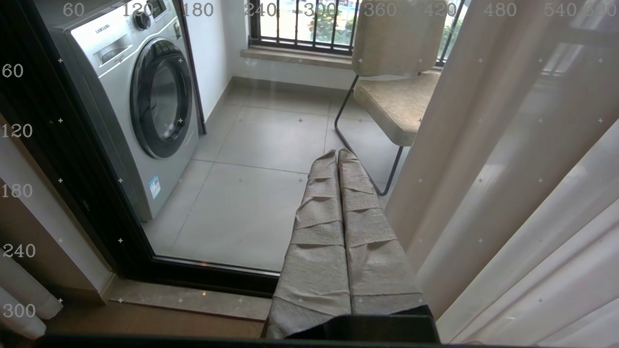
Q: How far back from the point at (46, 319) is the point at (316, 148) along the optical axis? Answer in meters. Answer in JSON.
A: {"value_m": 0.71}
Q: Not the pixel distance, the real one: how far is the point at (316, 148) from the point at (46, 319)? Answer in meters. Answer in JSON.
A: {"value_m": 1.32}
